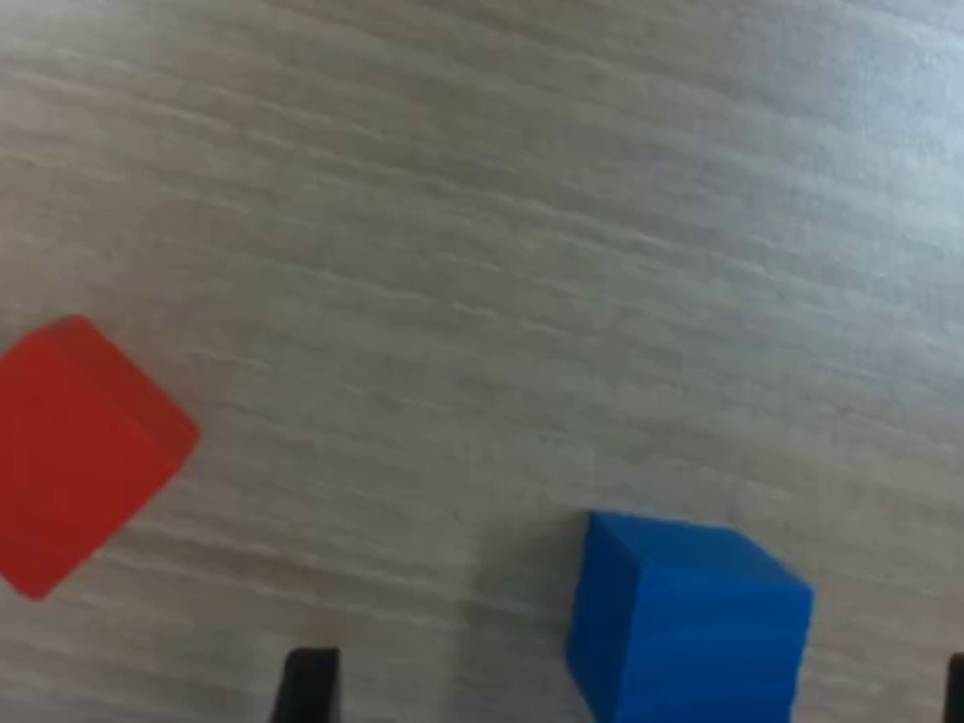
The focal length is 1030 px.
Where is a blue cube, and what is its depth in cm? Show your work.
Position in the image: (689, 625)
Edge pixels: (576, 613), (805, 644)
Span in the image = sqrt((805 - 576)**2 + (644 - 613)**2) = 231 px
True span ~ 3.4 cm
Depth = focal length * true span / span in the image = 1030 * 3.4 / 231 = 15.2 cm
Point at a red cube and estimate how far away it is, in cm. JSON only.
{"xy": [65, 438], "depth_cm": 13.1}
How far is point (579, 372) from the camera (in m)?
0.163
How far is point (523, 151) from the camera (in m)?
0.159
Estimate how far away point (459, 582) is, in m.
0.165
